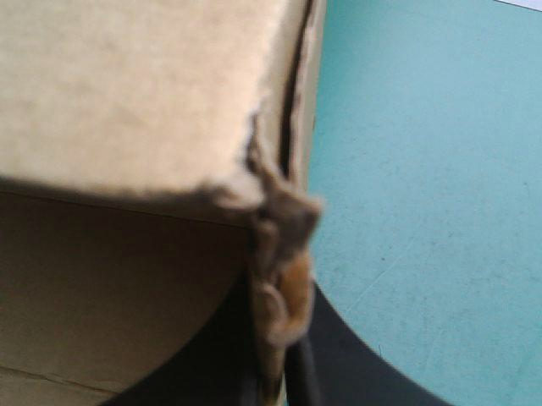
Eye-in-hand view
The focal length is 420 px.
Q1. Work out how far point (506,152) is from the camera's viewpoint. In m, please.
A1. 0.303 meters.

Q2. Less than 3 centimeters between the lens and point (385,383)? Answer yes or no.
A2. No.

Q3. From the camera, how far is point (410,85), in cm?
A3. 34.0 centimeters.

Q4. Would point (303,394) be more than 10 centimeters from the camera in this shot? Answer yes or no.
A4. No.

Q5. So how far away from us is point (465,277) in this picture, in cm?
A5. 25.0 centimeters.

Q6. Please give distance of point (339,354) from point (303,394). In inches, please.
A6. 0.5 inches.

